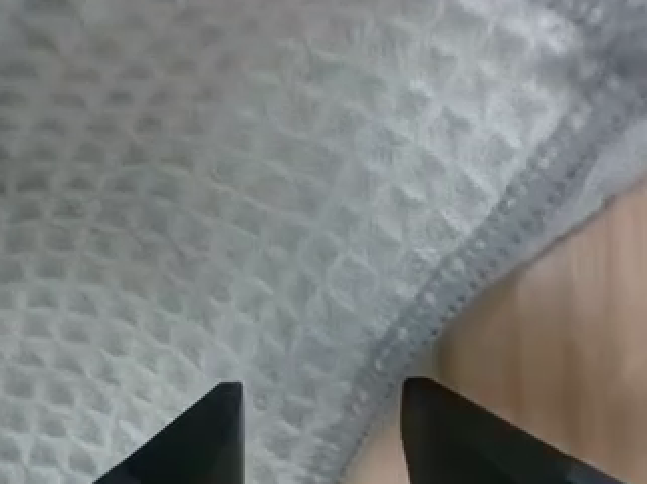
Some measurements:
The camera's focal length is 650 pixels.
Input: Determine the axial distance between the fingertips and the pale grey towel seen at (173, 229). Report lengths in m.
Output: 0.02 m
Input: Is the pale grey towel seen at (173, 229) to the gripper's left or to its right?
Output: left
